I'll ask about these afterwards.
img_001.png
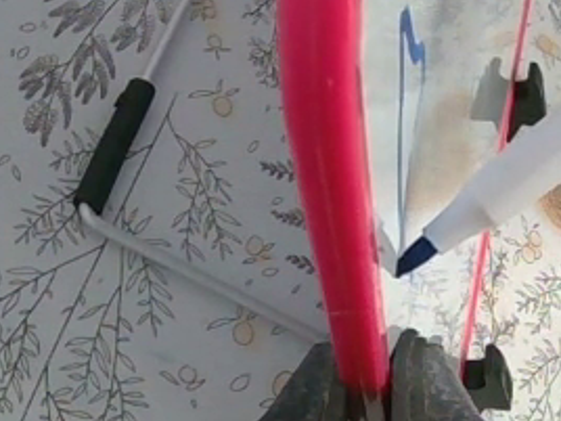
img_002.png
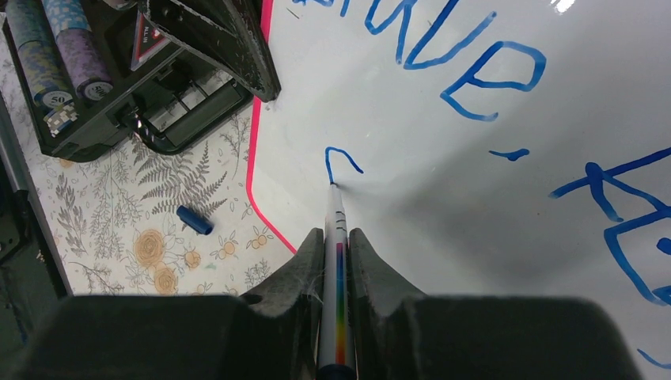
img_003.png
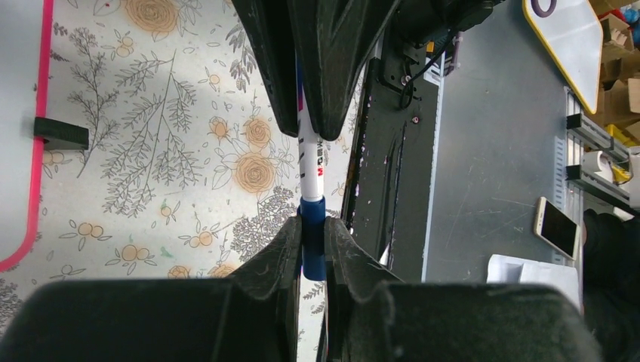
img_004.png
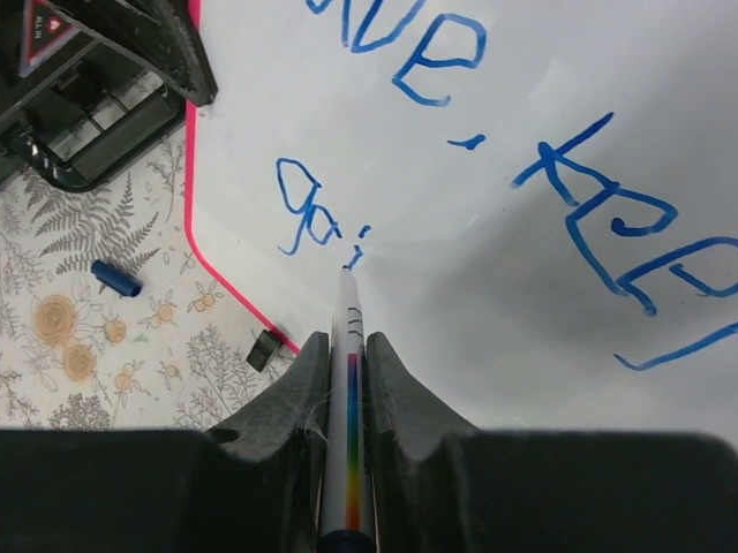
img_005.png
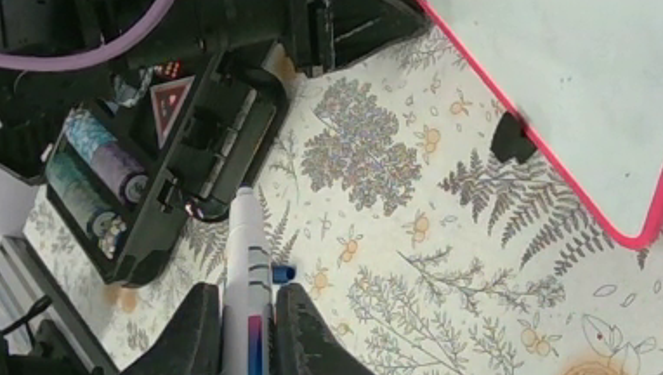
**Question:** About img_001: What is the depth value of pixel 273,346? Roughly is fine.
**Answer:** Around 13 inches.

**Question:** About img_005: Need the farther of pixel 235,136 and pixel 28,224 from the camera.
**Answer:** Looks like pixel 28,224.

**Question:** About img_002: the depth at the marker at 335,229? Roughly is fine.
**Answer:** Somewhere near 6 inches.

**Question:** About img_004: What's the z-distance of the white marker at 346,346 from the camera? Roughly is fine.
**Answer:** Estimated at 5 inches.

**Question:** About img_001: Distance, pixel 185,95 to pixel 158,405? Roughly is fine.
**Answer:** ~5 inches

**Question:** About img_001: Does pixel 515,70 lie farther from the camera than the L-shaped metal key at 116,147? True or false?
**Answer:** True.

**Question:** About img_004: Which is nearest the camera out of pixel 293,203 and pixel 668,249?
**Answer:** Pixel 668,249, I think.

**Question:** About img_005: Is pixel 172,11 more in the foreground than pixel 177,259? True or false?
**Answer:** True.

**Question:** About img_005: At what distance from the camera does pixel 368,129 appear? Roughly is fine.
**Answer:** That's 22 inches.

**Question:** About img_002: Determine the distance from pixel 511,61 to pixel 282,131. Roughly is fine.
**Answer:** They're about 5 inches apart.

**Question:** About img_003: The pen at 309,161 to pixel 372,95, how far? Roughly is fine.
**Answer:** 12 inches

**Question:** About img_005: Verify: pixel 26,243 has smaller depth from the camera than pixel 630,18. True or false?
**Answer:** False.

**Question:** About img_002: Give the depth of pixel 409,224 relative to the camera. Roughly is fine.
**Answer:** Looks like 7 inches.

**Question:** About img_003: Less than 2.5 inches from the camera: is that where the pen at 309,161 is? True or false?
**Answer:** False.

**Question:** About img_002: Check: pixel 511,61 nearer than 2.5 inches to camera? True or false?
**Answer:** False.

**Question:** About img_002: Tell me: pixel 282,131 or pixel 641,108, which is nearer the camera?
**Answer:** I'd say pixel 641,108.

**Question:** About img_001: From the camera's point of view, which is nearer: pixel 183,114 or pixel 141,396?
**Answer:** That's pixel 141,396.

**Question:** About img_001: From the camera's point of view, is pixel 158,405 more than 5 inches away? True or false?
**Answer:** True.

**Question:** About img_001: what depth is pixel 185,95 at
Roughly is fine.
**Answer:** I'd say 14 inches.

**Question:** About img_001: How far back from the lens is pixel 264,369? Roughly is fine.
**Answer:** Roughly 13 inches.

